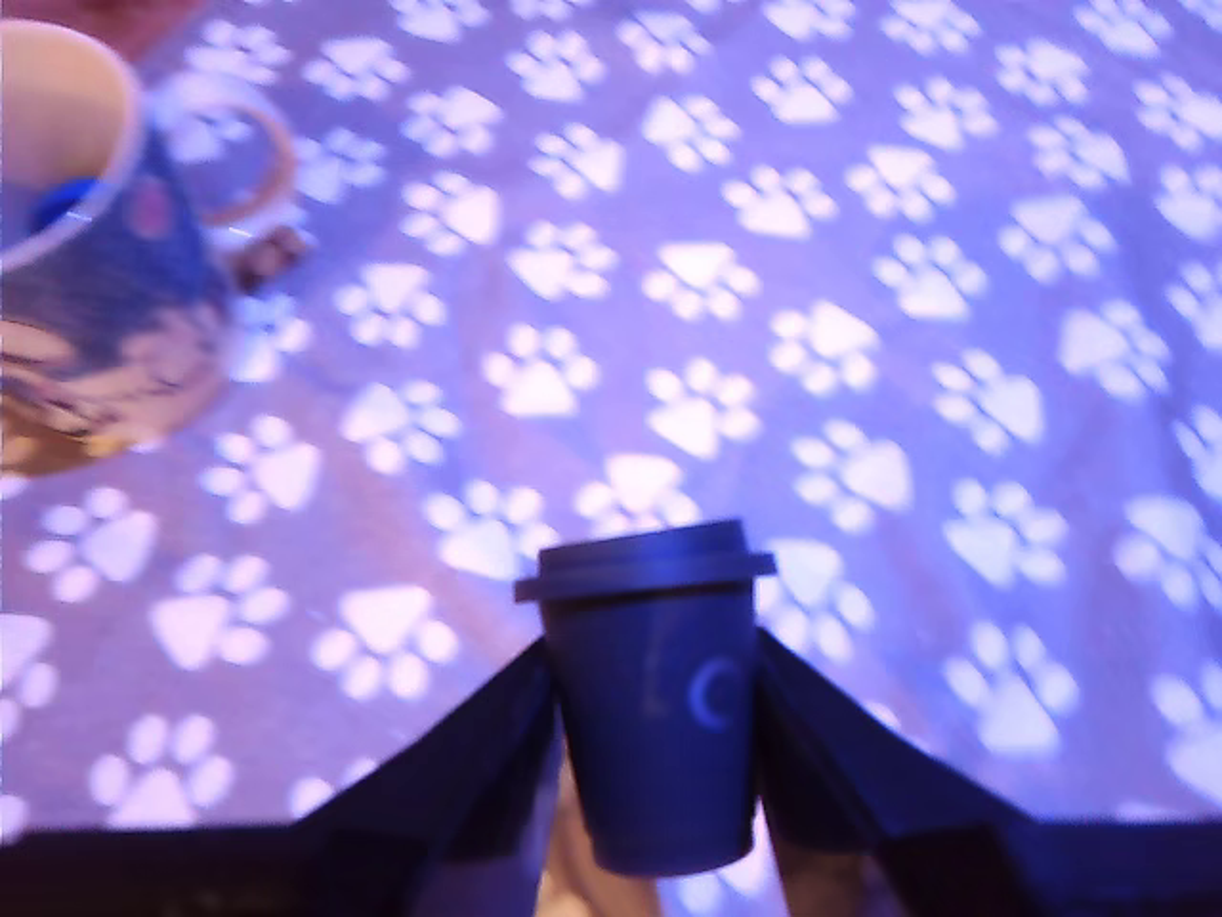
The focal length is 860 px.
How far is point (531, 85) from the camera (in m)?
0.309
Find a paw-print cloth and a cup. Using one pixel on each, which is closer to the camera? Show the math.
Paw-print cloth: at (854, 277), depth ≈ 27.0 cm
Cup: at (646, 612), depth ≈ 9.8 cm
Compare the depths: 9.8 < 27.0
Closer to the camera: cup
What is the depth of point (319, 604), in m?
0.227
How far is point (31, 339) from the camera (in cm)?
19.9
